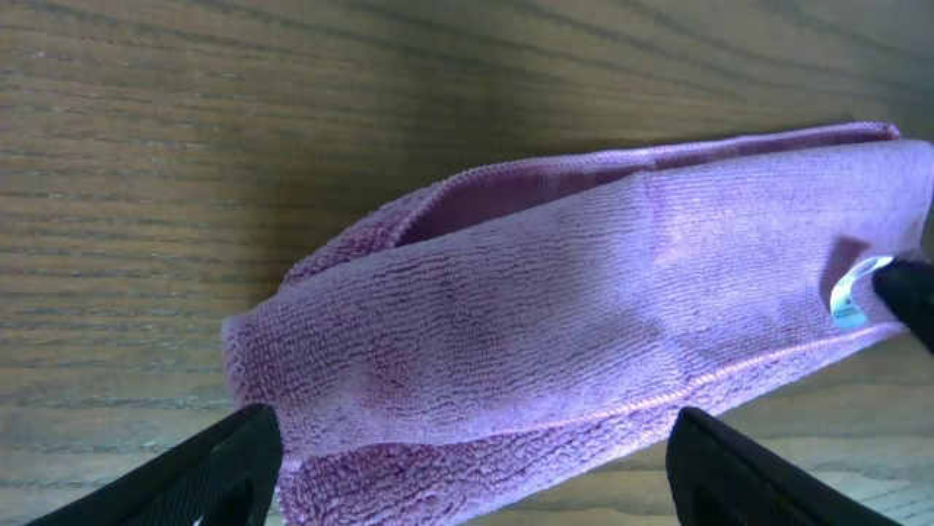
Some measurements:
As seen from the camera, a string stretched from the tag located at <851, 319> to the gripper would run in which direction, right or left?
A: right
B: left
B
Scanning the photo from its right edge to its left, does the centre come after or before the tag located at <851, 319>?
A: after
B: before
A
